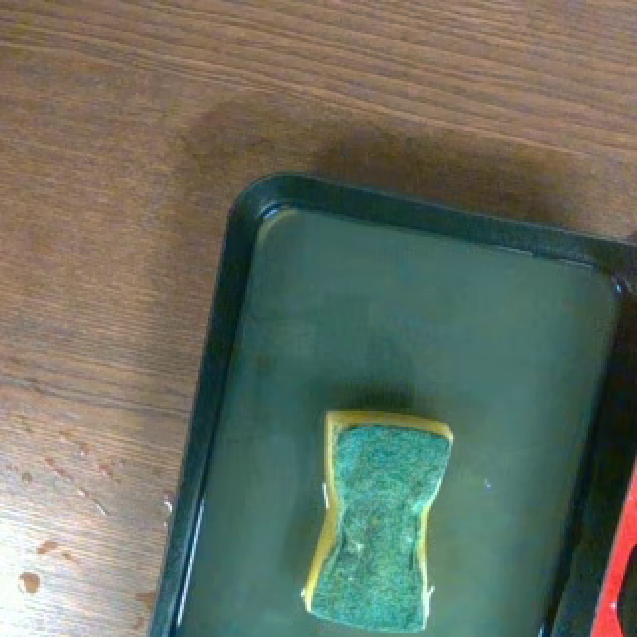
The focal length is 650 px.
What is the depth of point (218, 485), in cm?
31.3
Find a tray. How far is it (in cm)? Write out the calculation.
Pixel: (412, 307)
Edges: (191, 436), (616, 518)
Apparent size = √((616 − 191)² + (518 − 436)²) = 433 px
Actual size ≈ 19.4 cm
Depth = focal length × actual size / apparent size = 650 × 19.4 / 433 = 29.1 cm
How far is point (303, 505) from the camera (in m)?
0.313
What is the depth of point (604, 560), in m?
0.279
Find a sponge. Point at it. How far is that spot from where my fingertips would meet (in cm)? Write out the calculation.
Where the fingertips would meet: at (304, 584), depth ≈ 9.5 cm
Sponge: at (368, 592), depth ≈ 28.7 cm
Ahead = object depth − fingertip depth = 28.7 − 9.5 = 19.2 cm
Right of the fingertips ≈ 2.7 cm
Down from the fingertips ≈ 7.1 cm
Distance = √(ahead² + right² + down²) = √(19.2² + 2.7² + 7.1²) = 20.6 cm
